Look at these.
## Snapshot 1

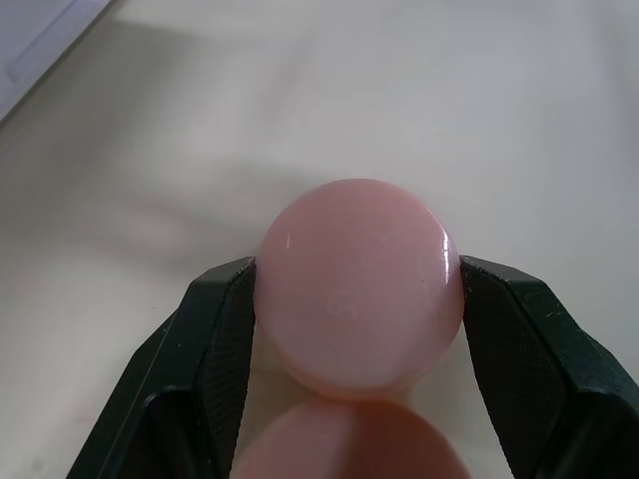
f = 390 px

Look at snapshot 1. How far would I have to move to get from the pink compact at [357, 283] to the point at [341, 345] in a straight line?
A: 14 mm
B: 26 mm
A: 14 mm
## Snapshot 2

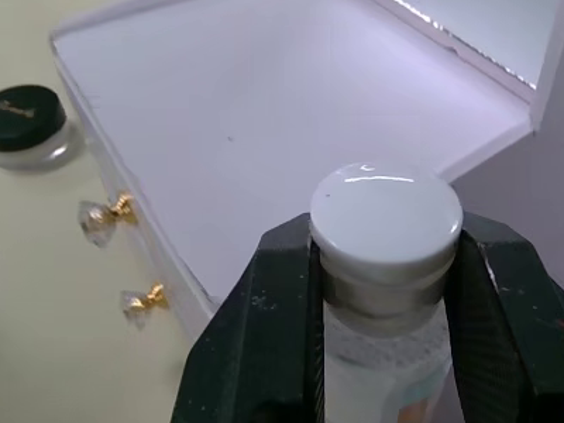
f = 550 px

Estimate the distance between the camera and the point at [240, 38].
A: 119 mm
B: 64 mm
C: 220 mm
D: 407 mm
C: 220 mm
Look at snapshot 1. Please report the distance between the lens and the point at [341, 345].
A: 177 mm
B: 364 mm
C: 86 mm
C: 86 mm
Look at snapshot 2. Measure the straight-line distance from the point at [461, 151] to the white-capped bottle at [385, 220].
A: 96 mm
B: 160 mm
A: 96 mm
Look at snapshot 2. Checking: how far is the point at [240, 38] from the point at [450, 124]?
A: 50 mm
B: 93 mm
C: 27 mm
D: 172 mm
B: 93 mm
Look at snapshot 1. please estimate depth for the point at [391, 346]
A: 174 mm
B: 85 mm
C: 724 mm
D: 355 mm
B: 85 mm
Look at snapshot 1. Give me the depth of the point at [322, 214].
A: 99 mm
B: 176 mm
A: 99 mm
